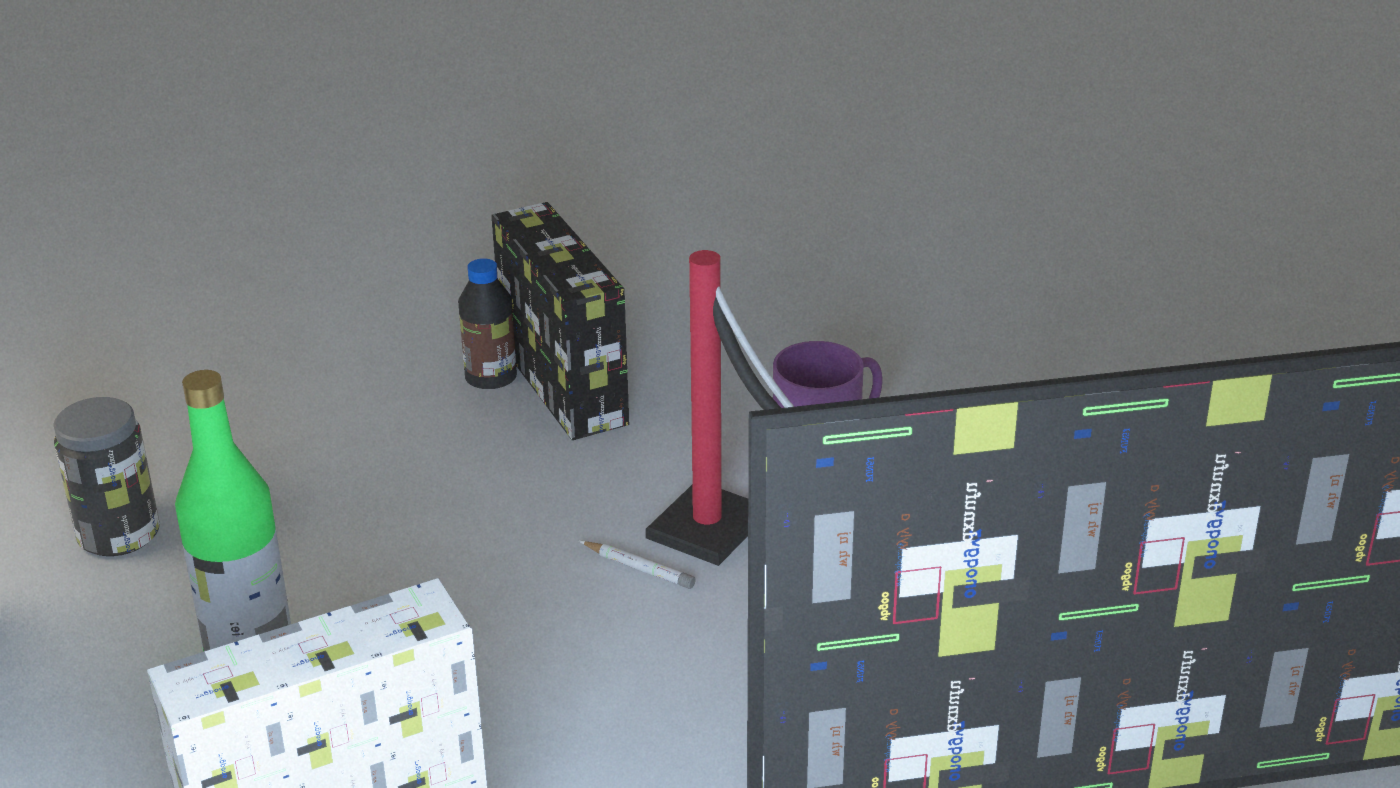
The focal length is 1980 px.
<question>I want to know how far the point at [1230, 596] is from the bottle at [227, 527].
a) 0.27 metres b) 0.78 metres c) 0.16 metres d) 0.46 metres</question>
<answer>b</answer>
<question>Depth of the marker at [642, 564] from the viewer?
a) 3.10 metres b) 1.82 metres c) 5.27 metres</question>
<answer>b</answer>
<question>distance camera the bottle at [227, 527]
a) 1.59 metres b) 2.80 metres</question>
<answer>a</answer>
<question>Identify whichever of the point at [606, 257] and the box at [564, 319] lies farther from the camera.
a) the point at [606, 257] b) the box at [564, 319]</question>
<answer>a</answer>
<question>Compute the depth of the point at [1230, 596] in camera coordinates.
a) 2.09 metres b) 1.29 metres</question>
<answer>b</answer>
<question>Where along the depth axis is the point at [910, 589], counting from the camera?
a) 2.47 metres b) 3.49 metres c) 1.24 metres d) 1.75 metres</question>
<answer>c</answer>
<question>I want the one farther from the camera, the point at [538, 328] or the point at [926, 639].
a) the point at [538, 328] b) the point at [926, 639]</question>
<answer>a</answer>
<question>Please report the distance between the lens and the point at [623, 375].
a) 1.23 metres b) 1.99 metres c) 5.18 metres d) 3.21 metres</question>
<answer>b</answer>
